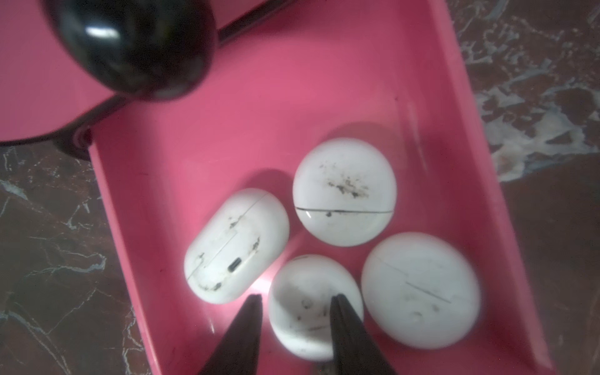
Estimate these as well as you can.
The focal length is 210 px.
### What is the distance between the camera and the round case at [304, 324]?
The round case at [304, 324] sits about 0.10 meters away.

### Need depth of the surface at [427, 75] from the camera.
0.09 meters from the camera.

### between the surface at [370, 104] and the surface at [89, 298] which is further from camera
The surface at [89, 298].

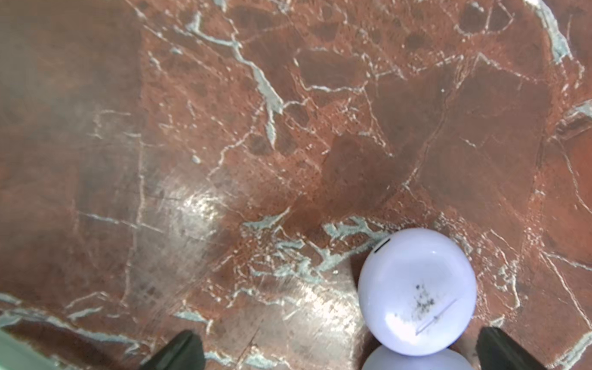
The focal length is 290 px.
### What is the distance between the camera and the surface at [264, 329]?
The surface at [264, 329] sits about 0.13 meters away.

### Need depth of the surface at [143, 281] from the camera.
0.13 meters from the camera.

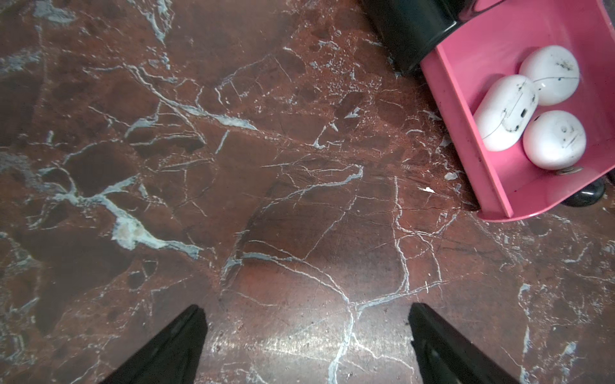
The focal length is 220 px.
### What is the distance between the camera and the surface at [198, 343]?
The surface at [198, 343] sits about 0.09 meters away.

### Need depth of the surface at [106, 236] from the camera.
0.16 meters from the camera.

